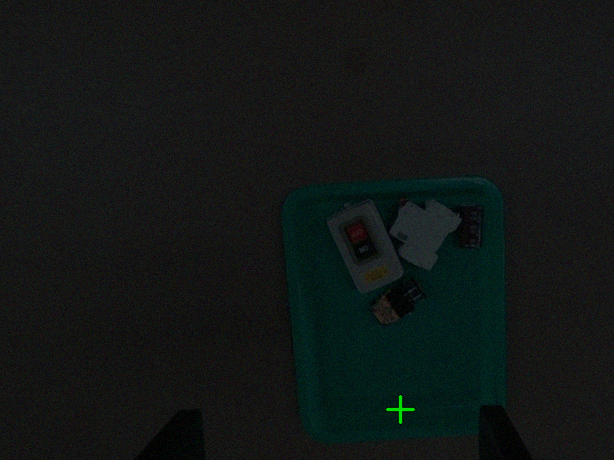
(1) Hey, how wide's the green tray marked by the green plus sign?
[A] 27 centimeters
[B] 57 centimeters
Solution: [A] 27 centimeters
